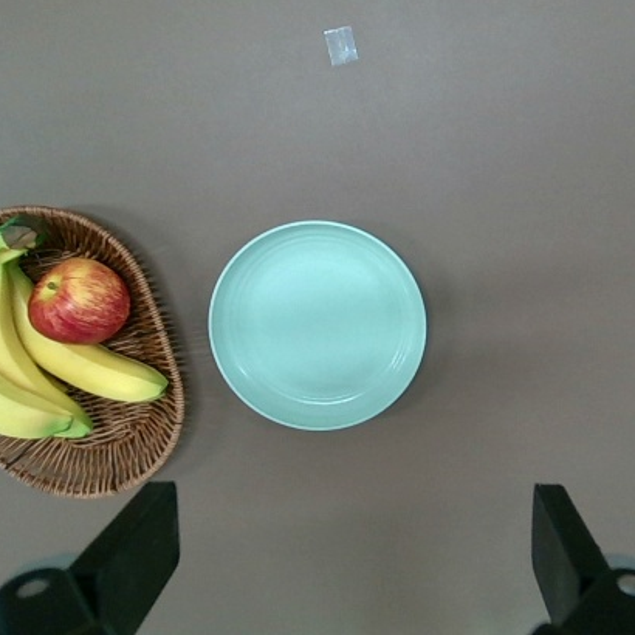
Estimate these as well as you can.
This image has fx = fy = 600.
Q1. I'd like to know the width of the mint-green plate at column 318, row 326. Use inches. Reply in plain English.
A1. The mint-green plate at column 318, row 326 is approximately 7.8 inches in width.

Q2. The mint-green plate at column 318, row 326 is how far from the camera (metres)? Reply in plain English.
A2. The mint-green plate at column 318, row 326 appears at a camera distance of 0.565 metres.

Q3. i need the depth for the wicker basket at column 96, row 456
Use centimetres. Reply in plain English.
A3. The z-distance from the camera to the wicker basket at column 96, row 456 is 58.1 centimetres.

